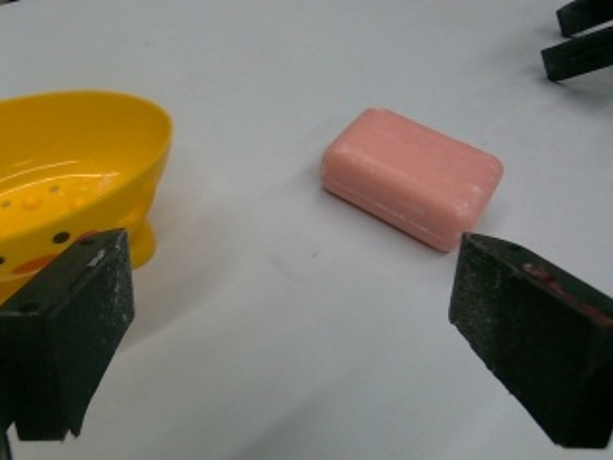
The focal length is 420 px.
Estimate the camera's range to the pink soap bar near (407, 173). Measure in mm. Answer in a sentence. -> From the lens, the pink soap bar near (407, 173) is about 192 mm away.
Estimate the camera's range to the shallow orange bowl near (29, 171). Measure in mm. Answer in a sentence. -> From the lens, the shallow orange bowl near (29, 171) is about 183 mm away.
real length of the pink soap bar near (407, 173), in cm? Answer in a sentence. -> At its longest, the pink soap bar near (407, 173) measures roughly 7.4 cm.
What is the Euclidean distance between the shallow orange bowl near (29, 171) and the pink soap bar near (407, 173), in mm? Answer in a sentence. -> The Euclidean distance from the shallow orange bowl near (29, 171) to the pink soap bar near (407, 173) measures 170 mm.
